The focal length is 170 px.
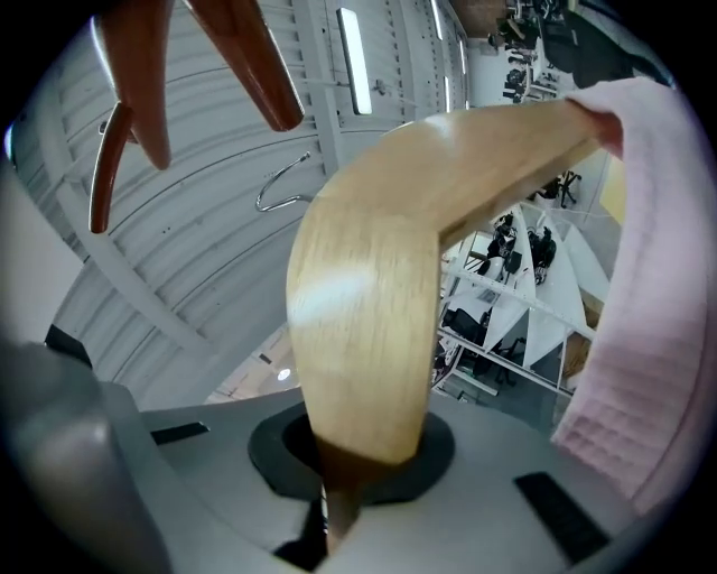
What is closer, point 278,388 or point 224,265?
point 224,265

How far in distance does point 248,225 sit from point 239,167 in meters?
0.47

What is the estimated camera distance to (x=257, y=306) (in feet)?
4.85

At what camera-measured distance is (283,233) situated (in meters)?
1.49

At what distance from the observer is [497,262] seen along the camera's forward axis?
1.16m

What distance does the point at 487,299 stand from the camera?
1277 millimetres

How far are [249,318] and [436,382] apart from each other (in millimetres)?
2874

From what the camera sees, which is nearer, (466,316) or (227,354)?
(227,354)

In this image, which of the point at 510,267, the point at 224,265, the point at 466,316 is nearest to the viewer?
the point at 510,267

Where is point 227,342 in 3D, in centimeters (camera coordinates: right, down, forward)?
(-113.1, 45.9, 121.0)

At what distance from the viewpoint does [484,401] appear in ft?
5.92

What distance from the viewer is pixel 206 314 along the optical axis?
1131mm

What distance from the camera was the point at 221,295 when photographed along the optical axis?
3.936 feet

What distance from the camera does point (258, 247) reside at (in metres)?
1.34

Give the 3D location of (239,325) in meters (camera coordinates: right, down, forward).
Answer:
(-1.082, 0.328, 1.324)

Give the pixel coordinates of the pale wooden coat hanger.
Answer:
[369,293]

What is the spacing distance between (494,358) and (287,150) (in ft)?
7.62

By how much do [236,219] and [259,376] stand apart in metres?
5.40
